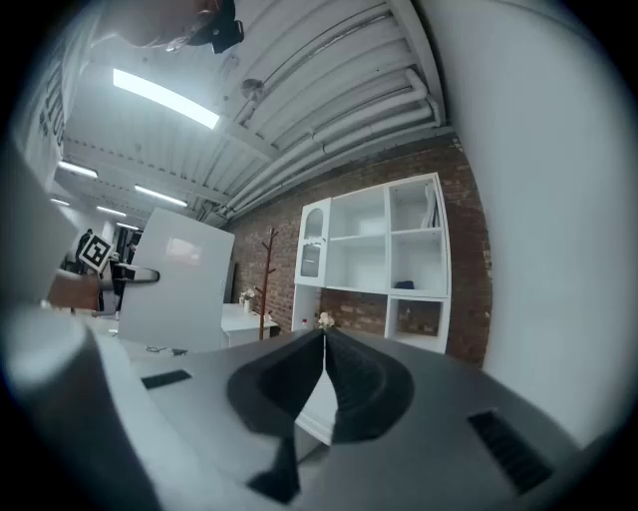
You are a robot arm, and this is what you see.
the point at (379, 199) further than 2 ft from cam
True or false?
True
How far is the point at (388, 131) from where the picture was taken?
3.3 ft
How far is the point at (295, 228) from me, looking through this camera?
5.9 ft
Estimate the distance from the camera to the point at (195, 209).
11.3 ft
At what distance from the camera does the point at (201, 261) appear?
1.0 ft
Check which of the point at (296, 117) and the point at (247, 268) is farther from the camera.
The point at (247, 268)
Find the distance between the point at (388, 131) and the point at (295, 228).
4.6 ft
